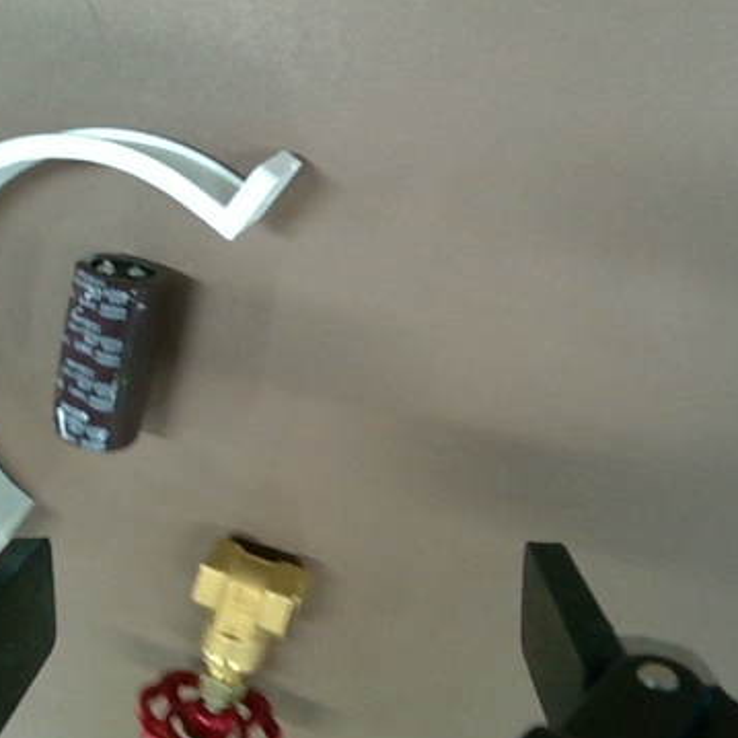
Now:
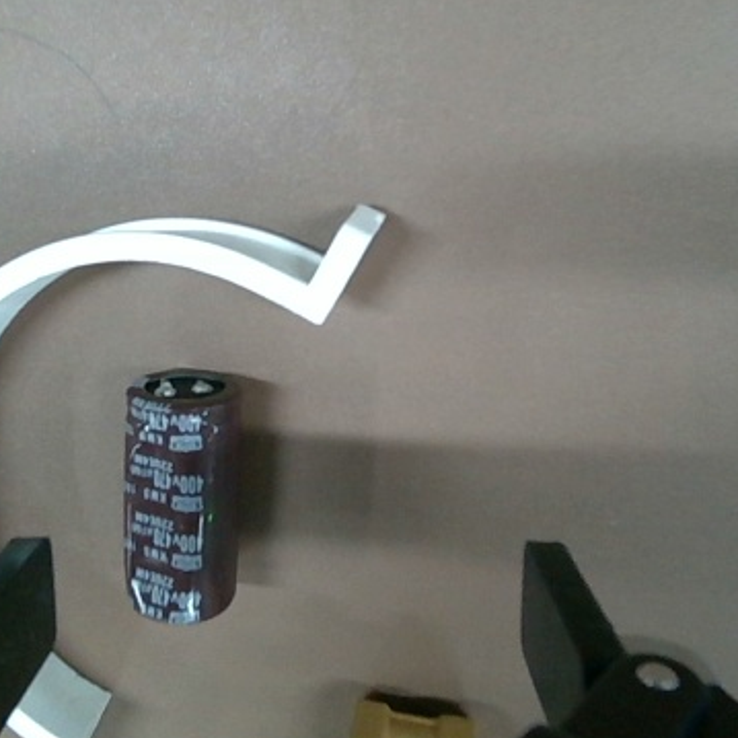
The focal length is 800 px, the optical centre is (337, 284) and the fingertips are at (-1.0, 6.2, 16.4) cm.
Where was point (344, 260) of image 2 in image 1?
[257, 194]
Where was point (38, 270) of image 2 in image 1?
[22, 154]
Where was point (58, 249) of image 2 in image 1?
[40, 141]
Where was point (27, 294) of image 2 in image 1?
[11, 172]
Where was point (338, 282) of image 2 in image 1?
[250, 211]
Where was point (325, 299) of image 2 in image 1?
[237, 222]
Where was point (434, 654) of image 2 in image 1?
[287, 515]
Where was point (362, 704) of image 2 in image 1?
[222, 541]
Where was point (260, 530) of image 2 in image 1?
[163, 392]
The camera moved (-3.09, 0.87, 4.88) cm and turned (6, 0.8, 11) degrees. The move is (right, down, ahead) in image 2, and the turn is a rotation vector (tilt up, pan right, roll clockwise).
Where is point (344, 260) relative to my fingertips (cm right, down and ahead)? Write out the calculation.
Match in image 1: (257, 194)
Lens distortion: small
With the camera's turn undone = (257, 194) rotated by (-6, -0.8, -11) degrees = (239, 295)
Shift in x = 239 - 344 = -105 px
Pixels from centre = 239 - 337 = -98 px
Depth = (focal length · move right - pixels from centre · move ahead) / shift = (800 · (-3.09) - (-98) · 4.88) / (-105) = (-2472 - (-478.24)) / (-105) = -1993.76 / (-105) = 19.0 cm
Right of the camera = (x - centre x) · depth / focal length = (344 - 337) · 19.0 / 800 = 0.2 cm
Down from the camera = (y - centre y) · depth / focal length = (260 - 284) · 19.0 / 800 = -0.6 cm
From the fingertips = (right, down, depth) - fingertips = (0.2, -0.6, 19.0) - (-1.0, 6.2, 16.4) = (1.2, -6.8, 2.6) cm
Between the fingers? no
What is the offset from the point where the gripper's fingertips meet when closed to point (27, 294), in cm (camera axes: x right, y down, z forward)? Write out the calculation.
Match in image 1: (11, 172)
Lens distortion: small
With the camera's turn undone = (11, 172) rotated by (-6, -0.8, -11) degrees = (-8, 321)
Shift in x = -8 - 27 = -35 px
Pixels from centre = -8 - 337 = -345 px
Depth = (focal length · move right - pixels from centre · move ahead) / shift = (800 · (-3.09) - (-345) · 4.88) / (-35) = (-2472 - (-1683.6)) / (-35) = -788.4 / (-35) = 22.5 cm
Right of the camera = (x - centre x) · depth / focal length = (27 - 337) · 22.5 / 800 = -8.7 cm
Down from the camera = (y - centre y) · depth / focal length = (294 - 284) · 22.5 / 800 = 0.3 cm
From the fingertips = (right, down, depth) - fingertips = (-8.7, 0.3, 22.5) - (-1.0, 6.2, 16.4) = (-7.7, -5.9, 6.1) cm
Between the fingers? no
